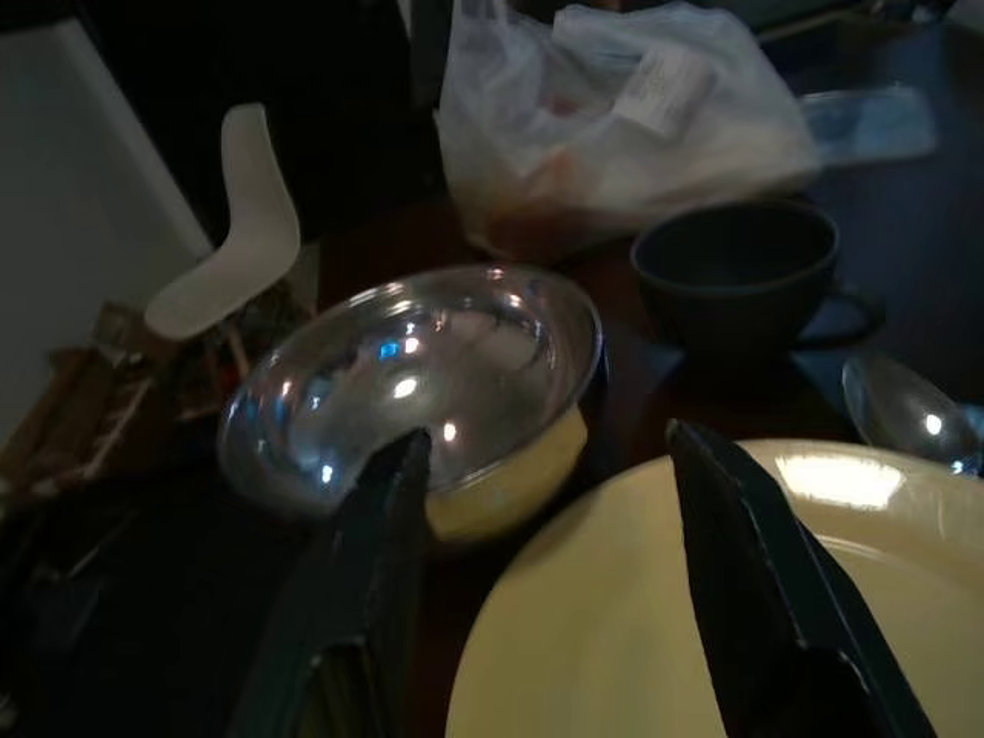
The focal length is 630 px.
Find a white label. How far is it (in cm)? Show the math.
Position in the image: (671, 80)
Opposite edges: (635, 69), (696, 108)
Apparent size = √((696 - 635)² + (108 - 69)²) = 72 px
True size ≈ 5.2 cm
Distance from the camera = focal length × true size / apparent size = 630 × 5.2 / 72 = 45.5 cm
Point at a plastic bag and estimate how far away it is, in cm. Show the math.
Position in the image: (603, 123)
Opposite edges: (438, 129), (809, 135)
Apparent size = √((809 - 438)² + (135 - 129)²) = 371 px
True size ≈ 26.6 cm
Distance from the camera = focal length × true size / apparent size = 630 × 26.6 / 371 = 45.2 cm
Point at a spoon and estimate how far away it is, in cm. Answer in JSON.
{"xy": [900, 414], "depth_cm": 25.1}
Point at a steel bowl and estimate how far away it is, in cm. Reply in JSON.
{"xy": [477, 354], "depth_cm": 30.8}
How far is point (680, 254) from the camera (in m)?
0.34
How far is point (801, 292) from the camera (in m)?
0.27
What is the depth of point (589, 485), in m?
0.28
